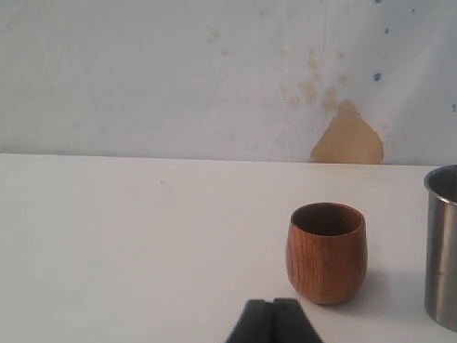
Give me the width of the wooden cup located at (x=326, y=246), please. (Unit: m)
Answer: 0.072 m
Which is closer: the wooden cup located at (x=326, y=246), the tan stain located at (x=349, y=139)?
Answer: The wooden cup
